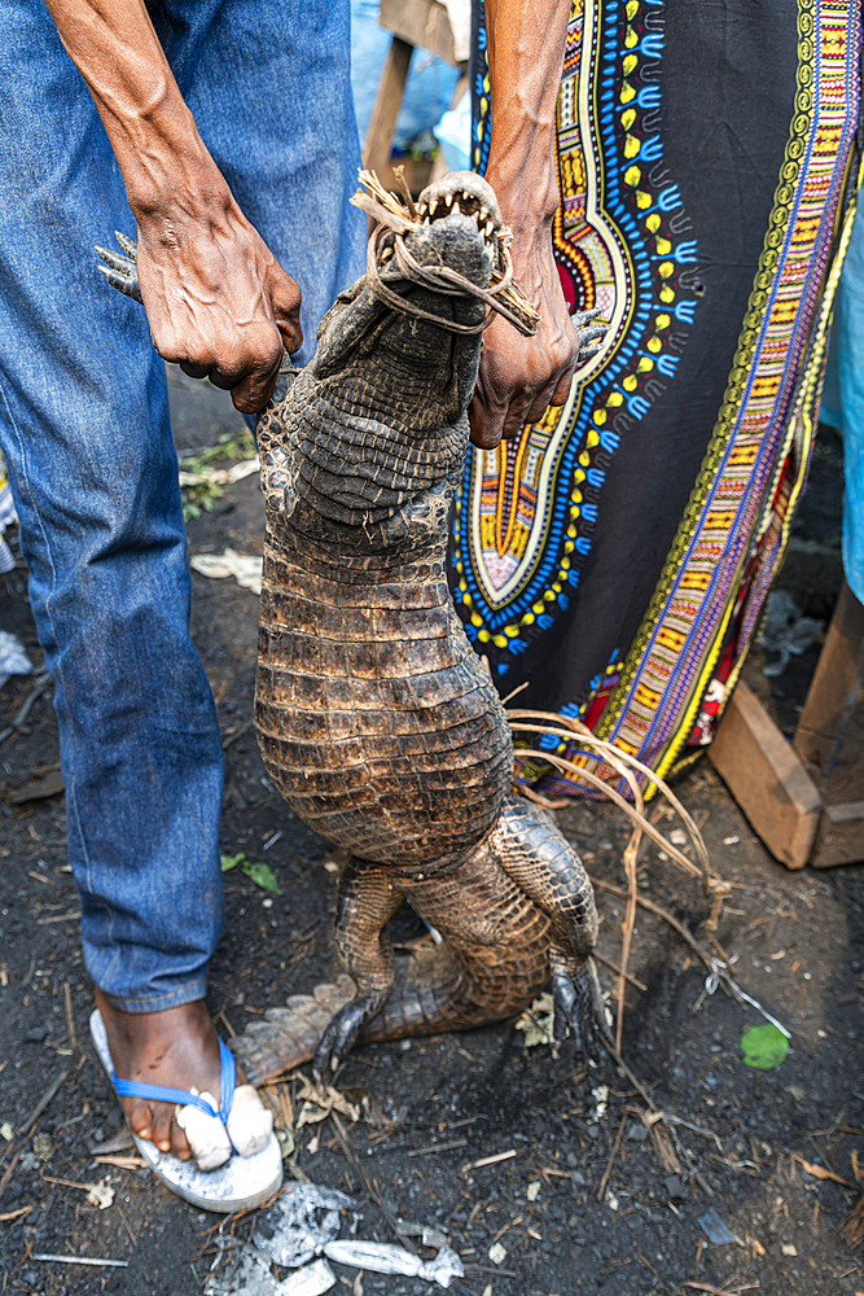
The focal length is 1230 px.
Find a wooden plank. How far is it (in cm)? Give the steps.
Location: (766, 779)
Edge pixels: (729, 699), (805, 863)
Apparent size = sqrt((805 - 729)^2 + (863 - 699)^2) = 181 px
Physical size: about 20.8 cm
Distance = focal length * physical size / apparent size = 1230 * 20.8 / 181 = 141.3 cm
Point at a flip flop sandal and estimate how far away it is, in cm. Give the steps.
Location: (209, 1138)
Edge pixels: (90, 1024), (271, 1195)
Apparent size = sqrt((271 - 90)^2 + (1195 - 1024)^2) = 249 px
Physical size: about 20.9 cm
Distance = focal length * physical size / apparent size = 1230 * 20.9 / 249 = 103.2 cm
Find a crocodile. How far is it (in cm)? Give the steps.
Location: (400, 665)
Edge pixels: (375, 237), (426, 1028)
Apparent size = sqrt((426 - 375)^2 + (1028 - 237)^2) = 793 px
Physical size: about 58.0 cm
Distance = focal length * physical size / apparent size = 1230 * 58.0 / 793 = 90.0 cm
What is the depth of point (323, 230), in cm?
104.2
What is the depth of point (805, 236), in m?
1.136
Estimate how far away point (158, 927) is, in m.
1.048
